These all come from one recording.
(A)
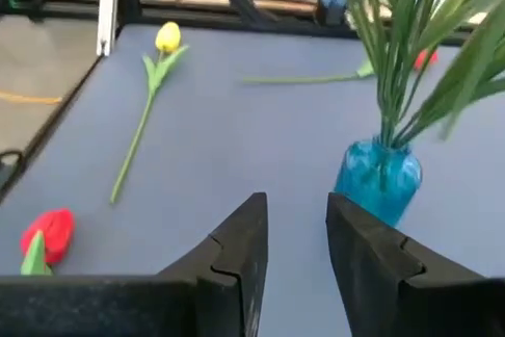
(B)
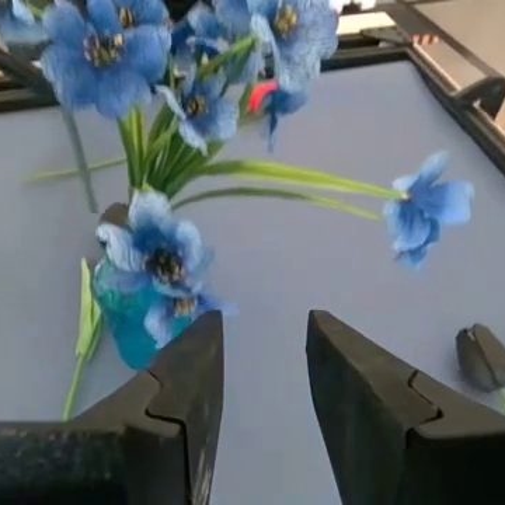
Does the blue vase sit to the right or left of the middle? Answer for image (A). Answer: right
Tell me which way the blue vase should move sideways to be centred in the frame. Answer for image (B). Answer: right
